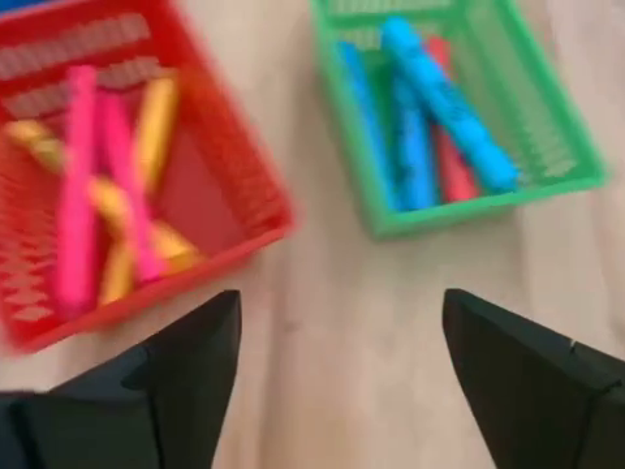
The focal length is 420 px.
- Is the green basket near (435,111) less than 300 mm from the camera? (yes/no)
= Yes.
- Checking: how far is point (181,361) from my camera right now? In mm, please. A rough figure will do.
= 68
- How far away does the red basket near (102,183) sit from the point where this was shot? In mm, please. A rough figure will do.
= 204
